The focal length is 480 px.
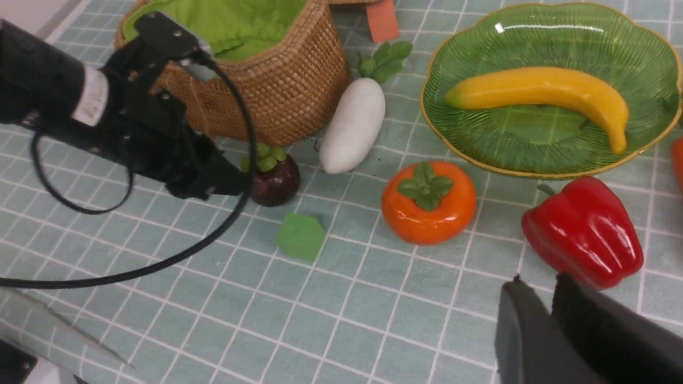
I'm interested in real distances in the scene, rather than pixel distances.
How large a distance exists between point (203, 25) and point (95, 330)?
1.330 feet

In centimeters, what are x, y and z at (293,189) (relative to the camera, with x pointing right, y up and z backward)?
(-6.5, 1.2, -53.5)

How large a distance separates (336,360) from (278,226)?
0.165m

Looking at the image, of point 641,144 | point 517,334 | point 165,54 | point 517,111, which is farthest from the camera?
point 517,111

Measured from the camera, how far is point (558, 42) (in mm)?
560

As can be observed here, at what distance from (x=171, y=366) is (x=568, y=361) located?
46.7 centimetres

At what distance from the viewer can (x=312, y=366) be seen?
1.438 ft

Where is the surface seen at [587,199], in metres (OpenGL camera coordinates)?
(0.187, 0.001, -0.386)

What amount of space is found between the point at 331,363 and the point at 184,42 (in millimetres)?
298

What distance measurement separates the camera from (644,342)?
84mm

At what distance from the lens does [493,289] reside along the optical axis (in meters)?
0.435

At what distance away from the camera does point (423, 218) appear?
0.434m

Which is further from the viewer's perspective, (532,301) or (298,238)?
(298,238)

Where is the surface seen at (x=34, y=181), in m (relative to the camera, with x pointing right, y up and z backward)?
(-0.447, 0.028, -0.685)

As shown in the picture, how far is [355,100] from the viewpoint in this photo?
1.761 feet

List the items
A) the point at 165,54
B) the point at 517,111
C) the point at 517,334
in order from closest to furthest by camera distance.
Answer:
the point at 517,334 < the point at 165,54 < the point at 517,111

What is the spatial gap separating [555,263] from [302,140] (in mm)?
324

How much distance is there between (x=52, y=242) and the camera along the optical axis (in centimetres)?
60.9

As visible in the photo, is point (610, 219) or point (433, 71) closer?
point (610, 219)

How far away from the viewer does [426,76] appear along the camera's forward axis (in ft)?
1.819

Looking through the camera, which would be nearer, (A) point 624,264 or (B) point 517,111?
(A) point 624,264

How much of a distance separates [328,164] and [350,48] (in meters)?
0.228

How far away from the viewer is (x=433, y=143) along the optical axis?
0.541 metres
